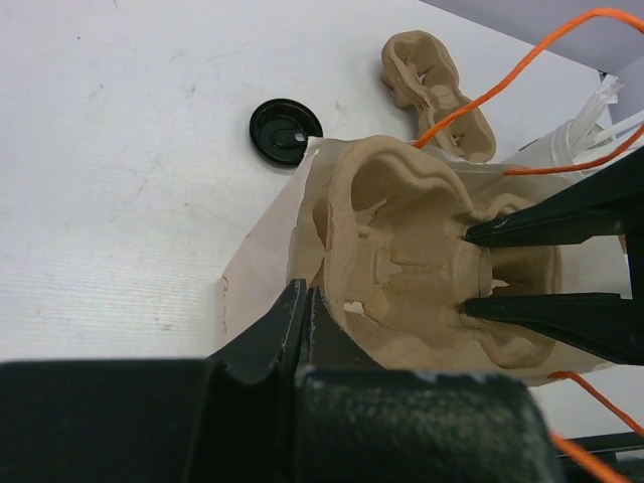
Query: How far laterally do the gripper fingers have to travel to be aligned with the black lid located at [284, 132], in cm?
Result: Maybe 4.4 centimeters left.
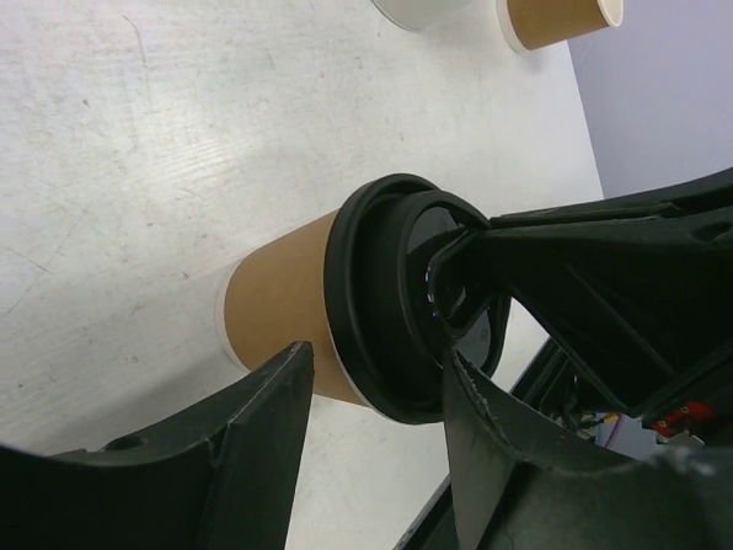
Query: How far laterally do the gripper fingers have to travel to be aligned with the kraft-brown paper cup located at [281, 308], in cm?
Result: Maybe 3.5 centimeters left.
